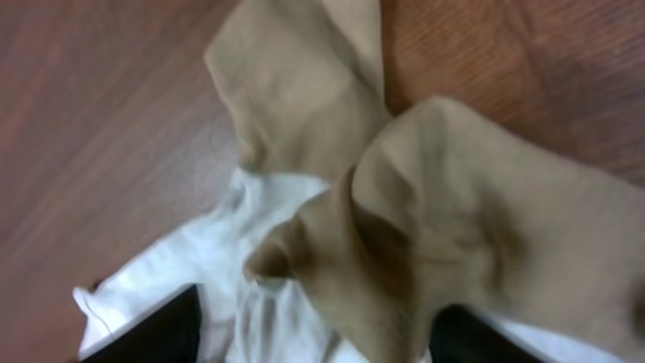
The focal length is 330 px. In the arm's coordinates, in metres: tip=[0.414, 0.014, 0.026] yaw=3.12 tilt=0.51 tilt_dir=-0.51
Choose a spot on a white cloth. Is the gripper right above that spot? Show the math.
White cloth: pixel (265, 327)
Where the gripper would land: (328, 290)
Gap right in the image ≈ -0.040 m
Gap up in the image ≈ -0.040 m
Image right, in the arm's axes = (cos(yaw), sin(yaw)) = (cos(3.12), sin(3.12)) = (-1.000, 0.022)
Image up, in the arm's axes = (-sin(yaw), cos(yaw)) = (-0.022, -1.000)
Move = gap right × image right + gap up × image up = -0.040 × (-1.000, 0.022) + (-0.040) × (-0.022, -1.000) = (0.041, 0.039) m
New position = tip + move = (0.414, 0.014) + (0.041, 0.039) = (0.455, 0.053) m
Length of the move = √(0.041² + 0.039²) = 0.057 m
Lined up (within 0.02 m)? 0.057 ≥ 0.02, so no
